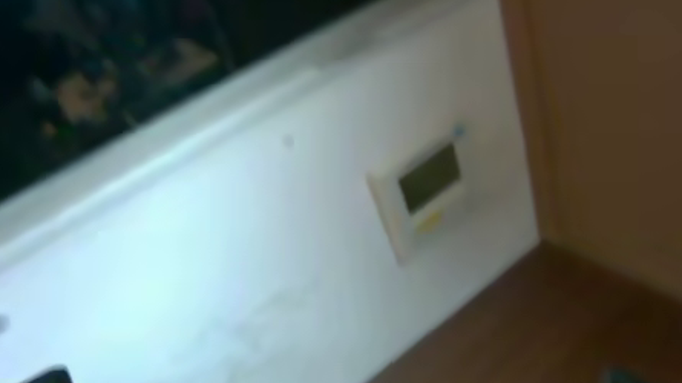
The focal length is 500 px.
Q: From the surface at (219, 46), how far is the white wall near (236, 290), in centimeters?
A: 22.9 cm.
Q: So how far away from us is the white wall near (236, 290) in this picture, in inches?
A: 18.6 in.
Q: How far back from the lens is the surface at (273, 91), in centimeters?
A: 45.4 cm.
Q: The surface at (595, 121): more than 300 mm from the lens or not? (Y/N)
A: Y.
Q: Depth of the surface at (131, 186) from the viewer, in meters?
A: 0.405 m.
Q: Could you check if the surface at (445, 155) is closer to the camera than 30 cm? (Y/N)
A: N.
